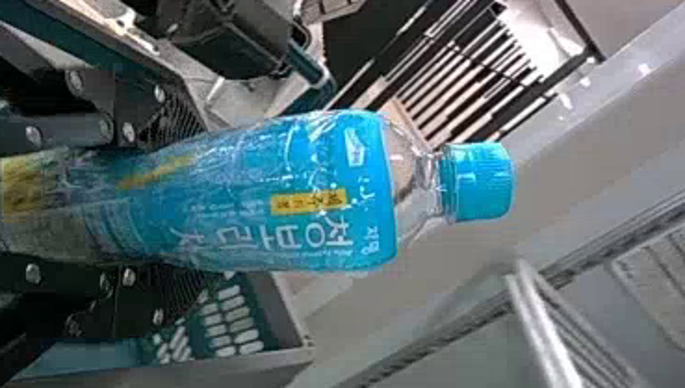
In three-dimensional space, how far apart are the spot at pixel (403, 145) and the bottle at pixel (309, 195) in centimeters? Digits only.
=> 3.0
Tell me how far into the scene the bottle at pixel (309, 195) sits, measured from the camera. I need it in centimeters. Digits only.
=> 10.4
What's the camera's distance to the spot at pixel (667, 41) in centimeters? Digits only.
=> 21.1
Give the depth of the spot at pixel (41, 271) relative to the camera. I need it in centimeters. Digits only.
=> 9.8
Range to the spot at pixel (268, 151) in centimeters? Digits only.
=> 11.0
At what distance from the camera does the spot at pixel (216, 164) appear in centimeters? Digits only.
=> 11.7
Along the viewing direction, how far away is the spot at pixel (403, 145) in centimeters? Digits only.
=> 11.2
